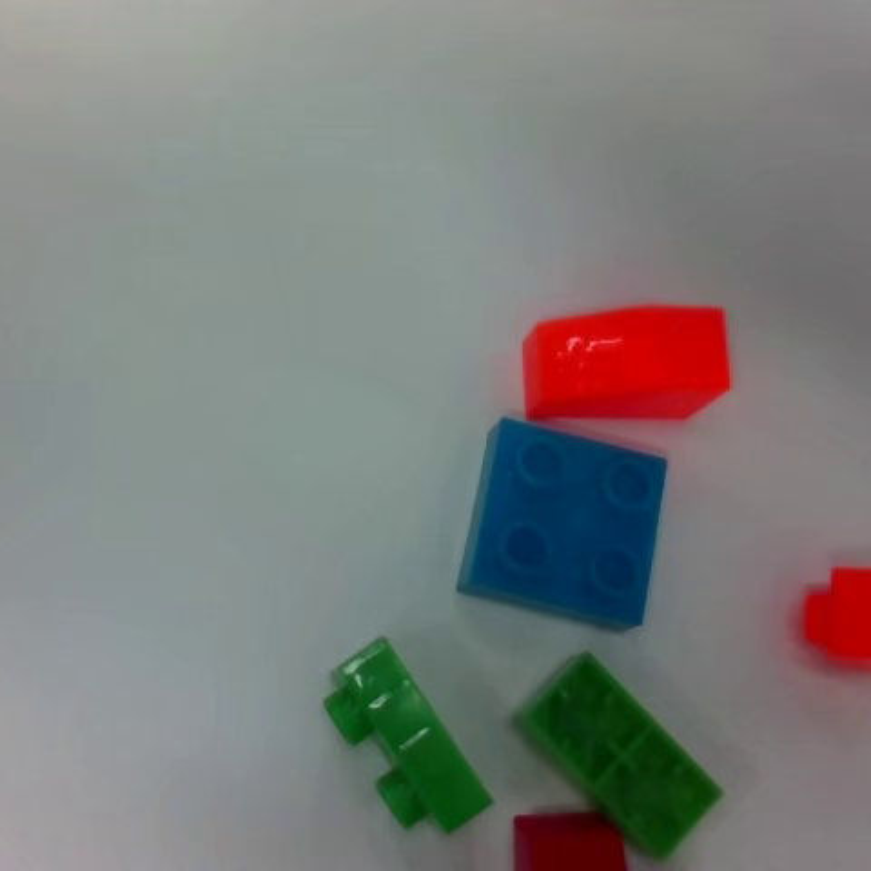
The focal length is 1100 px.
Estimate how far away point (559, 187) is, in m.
0.219
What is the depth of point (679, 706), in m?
0.194
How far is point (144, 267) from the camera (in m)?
0.208
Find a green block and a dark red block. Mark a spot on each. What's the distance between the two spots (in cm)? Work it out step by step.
Green block: at (617, 753), depth ≈ 18.2 cm
Dark red block: at (570, 842), depth ≈ 17.8 cm
Offset across the image ≈ 1.6 cm
Depth offset = 18.2 - 17.8 = 0.4 cm
Straight-line distance = √(offset across the image² + depth offset²) = √(1.6² + 0.4²) = 1.6 cm
